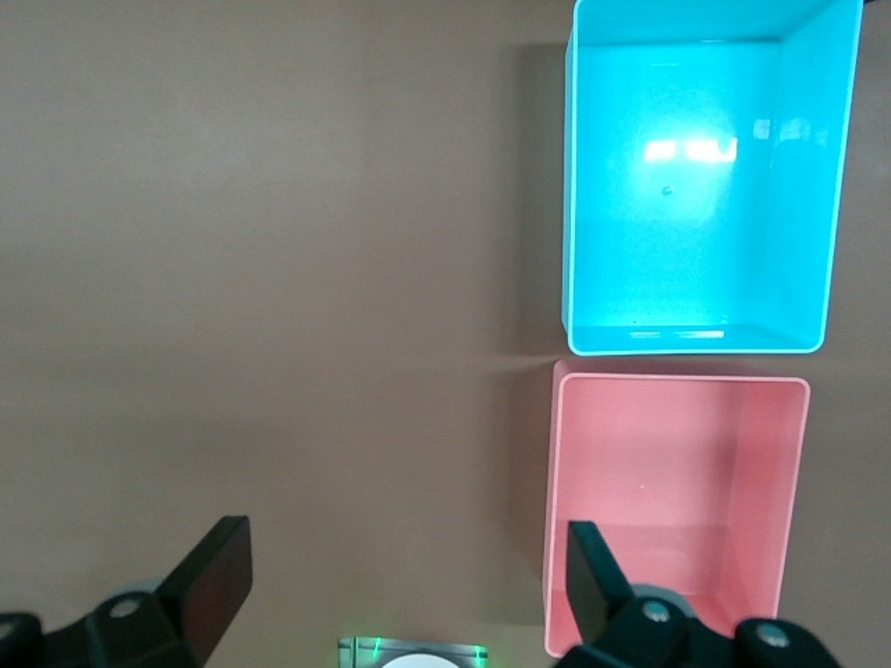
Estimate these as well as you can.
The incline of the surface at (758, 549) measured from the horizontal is 80 deg.
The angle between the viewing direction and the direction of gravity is 11 deg.
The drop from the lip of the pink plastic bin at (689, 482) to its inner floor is 7.8 centimetres.
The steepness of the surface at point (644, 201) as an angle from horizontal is 0 deg.
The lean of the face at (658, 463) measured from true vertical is 90 deg.
